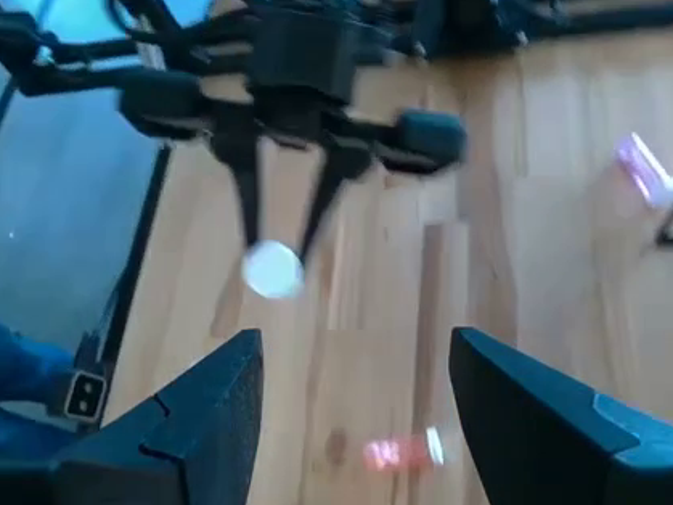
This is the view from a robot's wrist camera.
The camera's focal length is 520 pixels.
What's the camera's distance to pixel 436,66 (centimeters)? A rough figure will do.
60 cm
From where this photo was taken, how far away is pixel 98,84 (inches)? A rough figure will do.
28 in
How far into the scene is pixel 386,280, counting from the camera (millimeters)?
507 mm
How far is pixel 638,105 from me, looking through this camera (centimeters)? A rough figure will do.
52 cm
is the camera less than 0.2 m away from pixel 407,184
no
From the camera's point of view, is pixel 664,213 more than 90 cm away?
no
